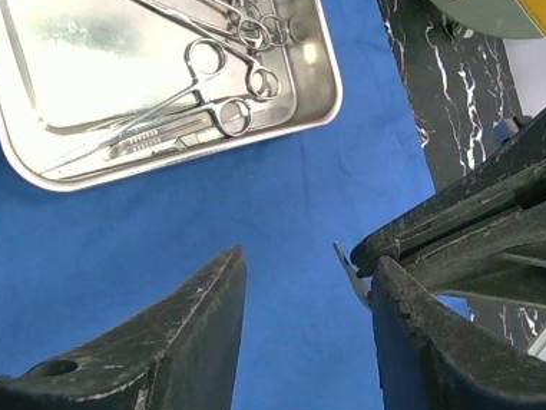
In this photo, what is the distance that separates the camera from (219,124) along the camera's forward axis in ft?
1.30

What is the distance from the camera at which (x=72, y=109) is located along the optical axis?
0.34m

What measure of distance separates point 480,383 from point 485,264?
0.11 meters

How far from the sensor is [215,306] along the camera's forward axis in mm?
105

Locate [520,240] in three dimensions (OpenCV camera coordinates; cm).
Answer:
(6.7, 0.9, 14.7)

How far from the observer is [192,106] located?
0.39 m

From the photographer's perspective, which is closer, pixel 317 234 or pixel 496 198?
pixel 496 198

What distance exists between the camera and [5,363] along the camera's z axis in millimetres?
307

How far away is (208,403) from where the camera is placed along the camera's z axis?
101mm

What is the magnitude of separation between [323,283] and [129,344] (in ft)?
1.22

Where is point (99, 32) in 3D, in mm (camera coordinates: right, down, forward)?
(-107, -107, 352)

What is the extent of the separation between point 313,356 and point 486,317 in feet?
0.86

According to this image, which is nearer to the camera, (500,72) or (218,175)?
(218,175)

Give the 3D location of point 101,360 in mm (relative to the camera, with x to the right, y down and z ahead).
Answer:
(-23, 21, 78)

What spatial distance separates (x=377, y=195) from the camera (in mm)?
494

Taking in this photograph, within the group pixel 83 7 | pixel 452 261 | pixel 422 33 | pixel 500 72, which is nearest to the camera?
pixel 452 261

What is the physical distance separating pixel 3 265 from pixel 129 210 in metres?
0.08

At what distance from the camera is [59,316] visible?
0.33 metres

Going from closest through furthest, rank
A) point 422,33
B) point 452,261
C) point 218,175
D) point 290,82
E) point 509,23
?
point 452,261 < point 218,175 < point 290,82 < point 509,23 < point 422,33

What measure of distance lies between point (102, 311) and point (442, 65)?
425 millimetres

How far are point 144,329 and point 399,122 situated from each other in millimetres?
458

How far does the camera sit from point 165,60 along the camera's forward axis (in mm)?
378

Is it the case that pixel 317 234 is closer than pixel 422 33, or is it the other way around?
pixel 317 234
